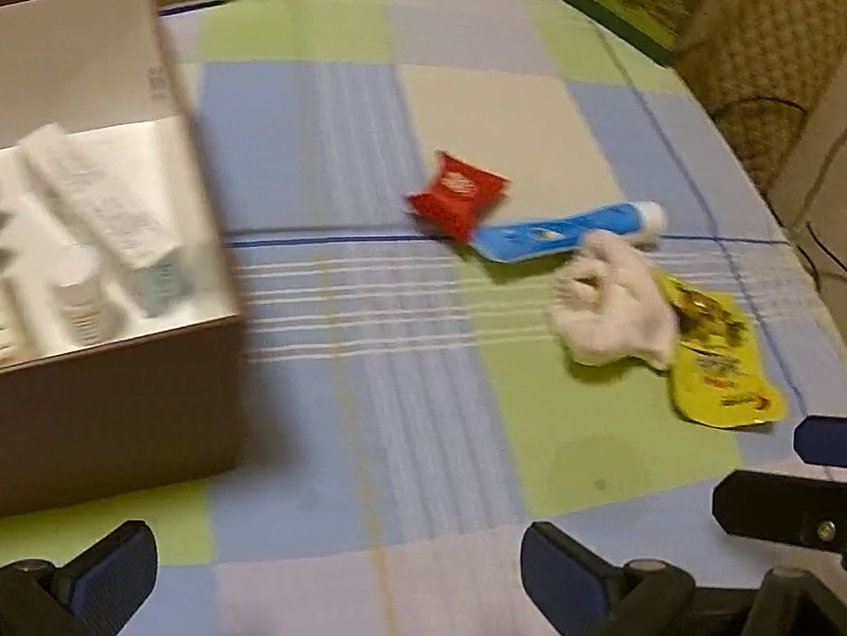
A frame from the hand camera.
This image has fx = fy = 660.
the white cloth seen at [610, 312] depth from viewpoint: 31.2 cm.
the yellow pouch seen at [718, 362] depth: 34.8 cm.
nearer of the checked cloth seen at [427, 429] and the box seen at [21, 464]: The box.
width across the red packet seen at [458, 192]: 4.0 cm.
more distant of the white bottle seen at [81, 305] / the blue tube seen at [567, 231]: The blue tube.
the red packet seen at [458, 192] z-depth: 36.5 cm.
